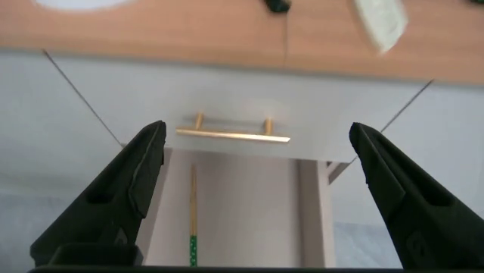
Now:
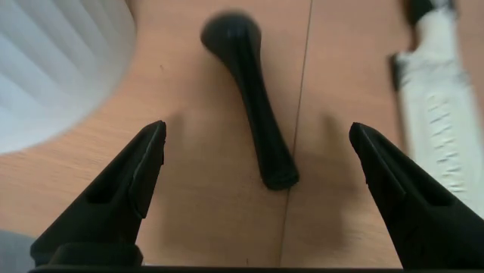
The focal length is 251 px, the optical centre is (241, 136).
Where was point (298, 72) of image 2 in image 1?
out of view
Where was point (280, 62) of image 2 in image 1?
out of view
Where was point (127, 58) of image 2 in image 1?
out of view
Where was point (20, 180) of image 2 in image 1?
[102, 28]
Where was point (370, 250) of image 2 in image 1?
[341, 51]
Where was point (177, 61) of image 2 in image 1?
out of view
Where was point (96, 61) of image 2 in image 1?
out of view
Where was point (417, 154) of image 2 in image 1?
[363, 5]
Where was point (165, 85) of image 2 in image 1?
out of view
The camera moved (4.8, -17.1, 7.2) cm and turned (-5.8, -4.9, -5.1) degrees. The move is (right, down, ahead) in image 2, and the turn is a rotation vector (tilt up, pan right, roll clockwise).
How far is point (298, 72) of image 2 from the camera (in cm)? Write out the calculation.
In image 1: out of view, so can't triangulate
Estimated depth ≈ 21.5 cm
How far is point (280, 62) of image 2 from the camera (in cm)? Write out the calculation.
In image 1: out of view, so can't triangulate
Estimated depth ≈ 21.6 cm
